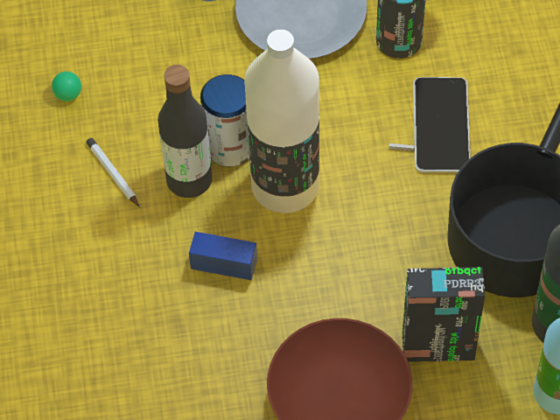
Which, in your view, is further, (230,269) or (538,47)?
(538,47)

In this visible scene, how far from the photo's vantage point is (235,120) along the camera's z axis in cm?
224.2

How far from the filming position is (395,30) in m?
2.359

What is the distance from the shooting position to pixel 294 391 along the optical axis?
216.0 centimetres

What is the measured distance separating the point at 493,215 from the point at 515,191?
0.155ft

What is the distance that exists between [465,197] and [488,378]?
0.812ft

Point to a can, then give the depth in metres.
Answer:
[226, 119], 2.237 metres

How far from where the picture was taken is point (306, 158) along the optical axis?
2207mm

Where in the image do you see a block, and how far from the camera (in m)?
(223, 255), 2.220 m

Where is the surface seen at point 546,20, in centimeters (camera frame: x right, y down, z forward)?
(36.2, -25.8, 244.7)

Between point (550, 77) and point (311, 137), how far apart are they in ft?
1.318

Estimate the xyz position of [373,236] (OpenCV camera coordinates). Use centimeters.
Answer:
(11.8, 3.4, 227.8)

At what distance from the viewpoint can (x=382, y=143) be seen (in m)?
2.350

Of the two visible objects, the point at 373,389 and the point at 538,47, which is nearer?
the point at 373,389

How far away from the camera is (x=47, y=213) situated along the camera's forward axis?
90.75 inches

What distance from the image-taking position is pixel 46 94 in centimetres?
240.1

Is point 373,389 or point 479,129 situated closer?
point 373,389

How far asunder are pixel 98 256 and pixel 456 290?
19.11 inches

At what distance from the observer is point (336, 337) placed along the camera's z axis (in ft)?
7.169
